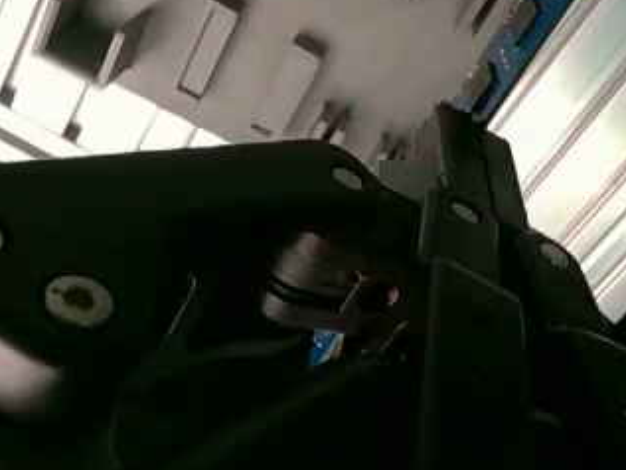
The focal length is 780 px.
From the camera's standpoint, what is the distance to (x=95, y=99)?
17.94 inches

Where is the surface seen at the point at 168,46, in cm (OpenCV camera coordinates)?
(-7.6, -10.0, 42.5)

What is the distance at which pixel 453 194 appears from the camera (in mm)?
126

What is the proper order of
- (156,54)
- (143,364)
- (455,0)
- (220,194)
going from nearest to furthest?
(143,364)
(220,194)
(455,0)
(156,54)

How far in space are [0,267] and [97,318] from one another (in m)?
0.010

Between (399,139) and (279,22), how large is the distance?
9.0 cm

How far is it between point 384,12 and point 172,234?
0.333 metres

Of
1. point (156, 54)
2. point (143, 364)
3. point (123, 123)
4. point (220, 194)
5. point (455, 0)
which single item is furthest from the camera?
point (123, 123)

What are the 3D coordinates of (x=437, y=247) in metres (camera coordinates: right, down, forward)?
(0.018, 0.002, 0.112)

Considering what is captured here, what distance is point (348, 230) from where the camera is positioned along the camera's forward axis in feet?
0.371

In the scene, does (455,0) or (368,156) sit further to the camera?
(368,156)

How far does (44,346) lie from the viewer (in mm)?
71

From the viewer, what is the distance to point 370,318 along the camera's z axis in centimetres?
11.2

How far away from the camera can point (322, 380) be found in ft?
0.273

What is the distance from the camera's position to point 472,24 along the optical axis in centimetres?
38.5

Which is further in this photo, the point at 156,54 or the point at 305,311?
the point at 156,54

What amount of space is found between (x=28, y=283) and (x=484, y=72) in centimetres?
11.4

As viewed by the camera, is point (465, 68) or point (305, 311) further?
point (465, 68)

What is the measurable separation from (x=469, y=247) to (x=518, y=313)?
21 millimetres

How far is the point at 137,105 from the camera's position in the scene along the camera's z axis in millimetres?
453

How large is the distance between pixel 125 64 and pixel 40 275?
0.360 metres

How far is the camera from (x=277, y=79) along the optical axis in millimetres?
417

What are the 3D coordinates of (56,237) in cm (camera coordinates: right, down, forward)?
(-2.6, 0.0, 8.2)
